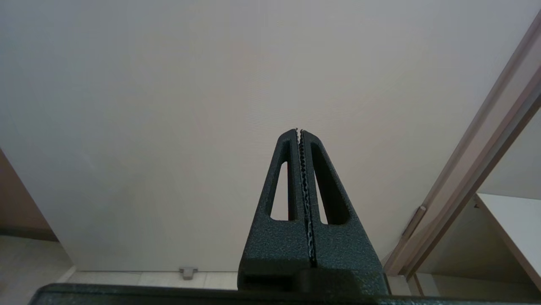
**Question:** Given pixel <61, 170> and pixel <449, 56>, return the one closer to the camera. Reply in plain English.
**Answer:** That's pixel <449, 56>.

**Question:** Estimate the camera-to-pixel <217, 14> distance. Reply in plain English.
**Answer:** It's roughly 40 cm from the lens.

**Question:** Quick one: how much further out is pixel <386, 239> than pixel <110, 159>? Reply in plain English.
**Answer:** 18 cm behind.

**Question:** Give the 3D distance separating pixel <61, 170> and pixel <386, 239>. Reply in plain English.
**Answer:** 80 cm

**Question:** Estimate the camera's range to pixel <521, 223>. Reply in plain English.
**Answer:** 54 cm from the camera.

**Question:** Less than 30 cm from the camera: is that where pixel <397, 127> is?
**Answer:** no

